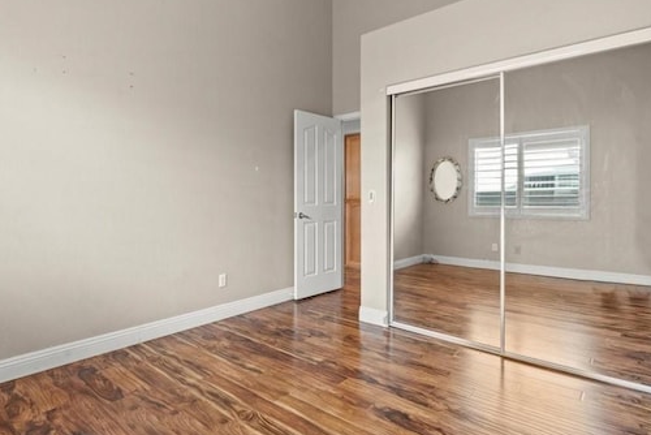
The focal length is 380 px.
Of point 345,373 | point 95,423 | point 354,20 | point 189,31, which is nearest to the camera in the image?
point 95,423

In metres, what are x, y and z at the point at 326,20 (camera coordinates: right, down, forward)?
(0.00, -2.58, 4.86)

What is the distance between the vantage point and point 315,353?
9.69ft

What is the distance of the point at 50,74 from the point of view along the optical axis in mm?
2540

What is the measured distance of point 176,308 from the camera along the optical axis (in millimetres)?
3402

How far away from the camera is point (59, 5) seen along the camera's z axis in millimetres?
2550

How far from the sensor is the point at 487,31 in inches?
116

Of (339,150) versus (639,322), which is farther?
(339,150)

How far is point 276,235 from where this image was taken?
14.1ft

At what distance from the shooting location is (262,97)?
13.3 feet

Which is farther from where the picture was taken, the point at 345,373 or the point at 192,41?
the point at 192,41

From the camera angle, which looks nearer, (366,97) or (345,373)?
(345,373)

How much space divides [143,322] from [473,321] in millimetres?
2719

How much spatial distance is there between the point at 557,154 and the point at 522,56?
75 cm

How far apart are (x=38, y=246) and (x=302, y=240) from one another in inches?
100.0

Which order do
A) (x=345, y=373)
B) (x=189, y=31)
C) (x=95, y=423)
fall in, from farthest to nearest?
(x=189, y=31) → (x=345, y=373) → (x=95, y=423)

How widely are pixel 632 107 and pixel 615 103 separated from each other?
0.30 ft

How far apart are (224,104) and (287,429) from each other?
9.49ft

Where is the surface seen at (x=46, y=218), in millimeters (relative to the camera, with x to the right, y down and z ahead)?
(-1978, 3, 2577)

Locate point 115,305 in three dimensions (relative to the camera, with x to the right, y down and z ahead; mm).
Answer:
(-1691, 700, 2992)

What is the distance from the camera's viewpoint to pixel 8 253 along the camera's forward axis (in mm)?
2426

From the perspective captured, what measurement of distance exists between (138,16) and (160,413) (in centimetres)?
297

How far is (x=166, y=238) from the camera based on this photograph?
3299 millimetres
